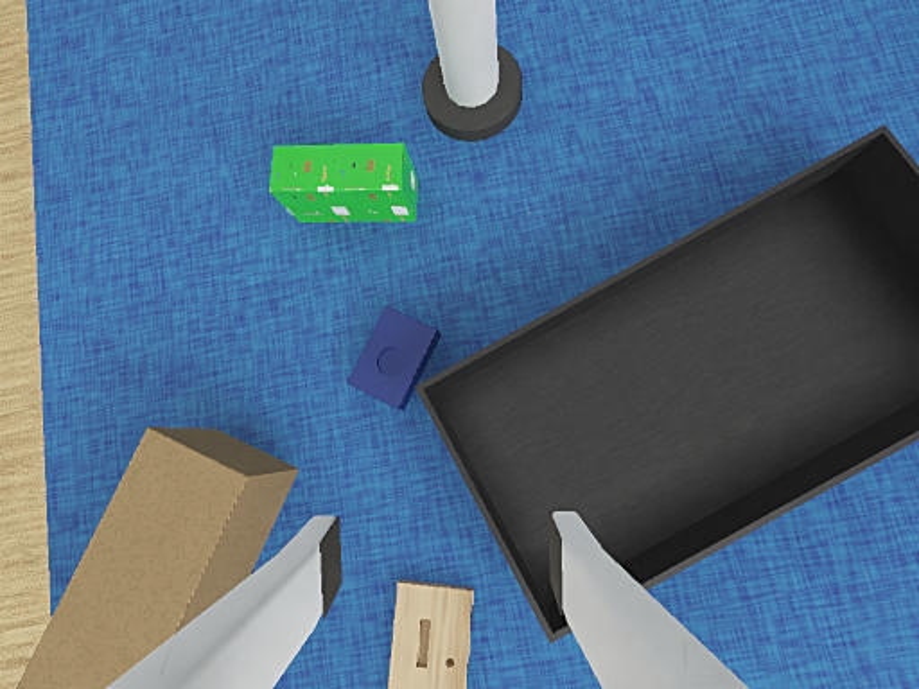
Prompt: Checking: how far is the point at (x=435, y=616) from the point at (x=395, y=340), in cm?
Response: 21.5 cm

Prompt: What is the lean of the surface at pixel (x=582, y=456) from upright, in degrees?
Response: 90°

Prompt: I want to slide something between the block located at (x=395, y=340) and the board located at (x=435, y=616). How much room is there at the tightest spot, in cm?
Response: 13.2 cm

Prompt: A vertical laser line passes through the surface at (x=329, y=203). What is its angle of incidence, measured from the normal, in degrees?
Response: 90°

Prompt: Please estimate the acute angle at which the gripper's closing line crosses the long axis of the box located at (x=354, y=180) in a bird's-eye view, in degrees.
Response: 3°

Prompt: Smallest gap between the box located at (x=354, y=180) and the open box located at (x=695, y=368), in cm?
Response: 14.0 cm

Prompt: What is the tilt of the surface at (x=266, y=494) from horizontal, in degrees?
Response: 90°

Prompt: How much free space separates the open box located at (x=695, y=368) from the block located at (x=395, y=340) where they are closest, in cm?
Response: 1.2 cm

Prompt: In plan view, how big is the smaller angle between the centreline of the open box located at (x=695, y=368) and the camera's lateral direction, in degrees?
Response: 29°

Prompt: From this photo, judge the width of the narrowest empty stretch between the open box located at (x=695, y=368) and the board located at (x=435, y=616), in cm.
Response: 4.0 cm

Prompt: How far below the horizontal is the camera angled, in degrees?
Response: 78°

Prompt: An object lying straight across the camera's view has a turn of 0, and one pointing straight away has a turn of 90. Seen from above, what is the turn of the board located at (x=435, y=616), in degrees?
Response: 85°

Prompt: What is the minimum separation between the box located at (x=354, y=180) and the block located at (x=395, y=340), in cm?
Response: 8.3 cm

